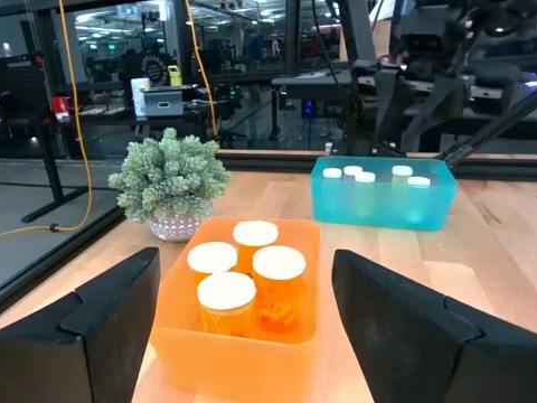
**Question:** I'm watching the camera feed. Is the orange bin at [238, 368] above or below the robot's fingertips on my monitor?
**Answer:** Below

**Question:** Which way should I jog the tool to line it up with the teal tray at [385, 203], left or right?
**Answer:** Right

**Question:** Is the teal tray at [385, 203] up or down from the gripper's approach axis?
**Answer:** Down

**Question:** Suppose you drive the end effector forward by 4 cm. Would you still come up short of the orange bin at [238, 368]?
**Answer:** Yes

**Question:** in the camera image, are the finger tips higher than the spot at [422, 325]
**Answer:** Yes

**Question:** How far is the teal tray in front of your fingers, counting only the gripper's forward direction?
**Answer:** 35.8 cm

